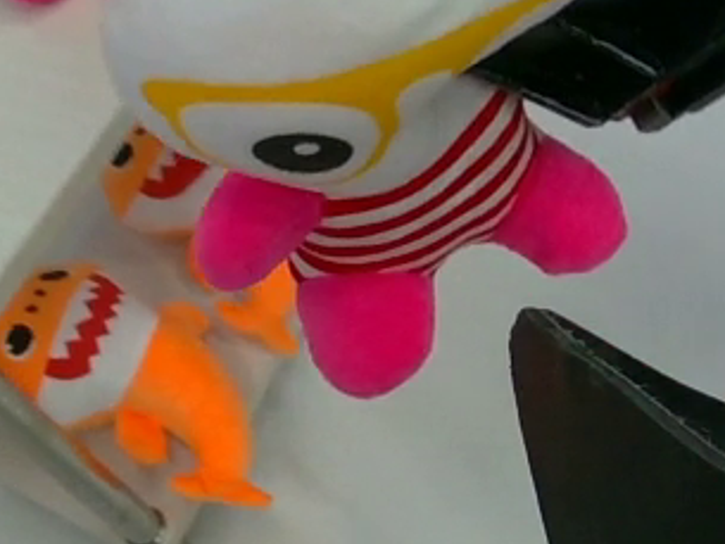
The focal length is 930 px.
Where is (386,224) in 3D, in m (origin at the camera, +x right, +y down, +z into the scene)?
(0.006, -0.014, 0.262)

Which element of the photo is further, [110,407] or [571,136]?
[571,136]

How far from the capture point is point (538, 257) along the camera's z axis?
30.3 centimetres

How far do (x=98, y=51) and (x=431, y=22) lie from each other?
300 millimetres

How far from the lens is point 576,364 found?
12.4cm

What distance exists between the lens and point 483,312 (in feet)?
2.376

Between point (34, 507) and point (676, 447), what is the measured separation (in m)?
0.679

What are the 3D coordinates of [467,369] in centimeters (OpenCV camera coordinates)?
(7.4, 7.0, 70.1)

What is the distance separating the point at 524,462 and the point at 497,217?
0.405 meters

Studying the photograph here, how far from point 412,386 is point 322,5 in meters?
0.544

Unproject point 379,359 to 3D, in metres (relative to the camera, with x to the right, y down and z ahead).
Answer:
(0.004, 0.026, 0.285)

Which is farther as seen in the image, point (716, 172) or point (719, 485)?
point (716, 172)

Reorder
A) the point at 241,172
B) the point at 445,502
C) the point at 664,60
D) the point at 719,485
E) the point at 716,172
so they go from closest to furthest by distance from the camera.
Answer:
the point at 719,485, the point at 241,172, the point at 664,60, the point at 445,502, the point at 716,172

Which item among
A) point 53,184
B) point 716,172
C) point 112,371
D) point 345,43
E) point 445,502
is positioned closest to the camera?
point 345,43

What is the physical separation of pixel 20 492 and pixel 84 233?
0.224 metres

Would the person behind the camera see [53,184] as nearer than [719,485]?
No

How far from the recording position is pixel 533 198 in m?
0.290

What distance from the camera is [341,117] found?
19.9 cm

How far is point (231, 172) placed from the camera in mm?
242

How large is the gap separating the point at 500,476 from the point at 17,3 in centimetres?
43.5

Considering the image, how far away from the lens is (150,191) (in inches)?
25.79

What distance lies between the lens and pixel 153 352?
1.940 ft

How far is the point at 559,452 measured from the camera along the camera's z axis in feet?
0.432
